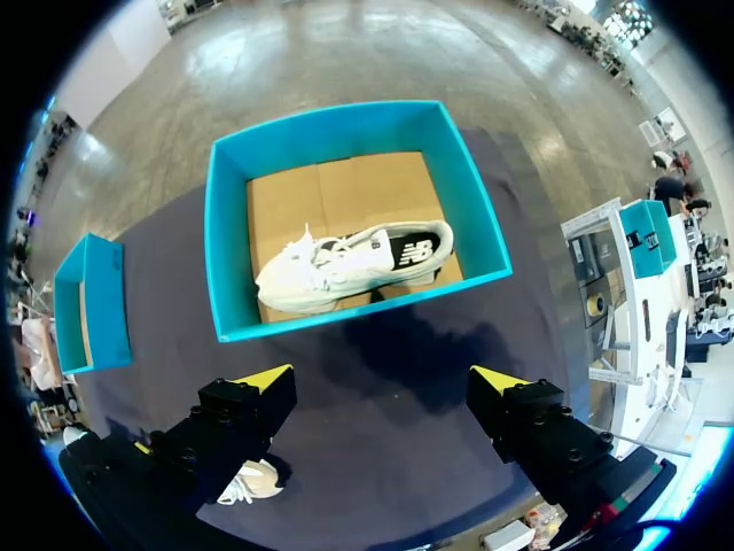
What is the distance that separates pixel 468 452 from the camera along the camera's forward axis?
0.373m

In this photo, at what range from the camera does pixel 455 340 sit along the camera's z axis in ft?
1.311

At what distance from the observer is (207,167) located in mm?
1168

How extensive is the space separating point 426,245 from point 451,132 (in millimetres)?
185

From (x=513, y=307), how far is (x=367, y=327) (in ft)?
0.923

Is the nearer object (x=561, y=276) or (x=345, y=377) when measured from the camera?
(x=345, y=377)

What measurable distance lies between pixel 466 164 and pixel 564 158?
220.1 cm

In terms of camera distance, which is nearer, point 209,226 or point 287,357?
point 209,226

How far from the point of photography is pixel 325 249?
1.009ft

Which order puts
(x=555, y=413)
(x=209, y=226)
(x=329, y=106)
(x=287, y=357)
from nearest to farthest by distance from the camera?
(x=555, y=413), (x=209, y=226), (x=287, y=357), (x=329, y=106)

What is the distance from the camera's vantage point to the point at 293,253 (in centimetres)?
30.5

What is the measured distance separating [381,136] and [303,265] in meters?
0.267

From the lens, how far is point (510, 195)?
45.5 cm

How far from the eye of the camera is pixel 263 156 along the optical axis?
33.8 cm

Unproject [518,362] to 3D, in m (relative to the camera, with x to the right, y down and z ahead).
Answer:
(0.270, 0.159, 0.408)

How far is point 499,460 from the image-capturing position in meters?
0.377

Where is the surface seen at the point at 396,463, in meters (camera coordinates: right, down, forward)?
(0.024, 0.336, 0.357)

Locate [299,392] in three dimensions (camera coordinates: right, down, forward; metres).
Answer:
(-0.139, 0.184, 0.358)

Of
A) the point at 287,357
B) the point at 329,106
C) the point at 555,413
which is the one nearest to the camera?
the point at 555,413

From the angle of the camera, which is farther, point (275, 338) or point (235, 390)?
point (275, 338)

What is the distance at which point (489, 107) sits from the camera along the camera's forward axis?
1495 mm

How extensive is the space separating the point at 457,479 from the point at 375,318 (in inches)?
15.39

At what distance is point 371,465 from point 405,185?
52.6 centimetres
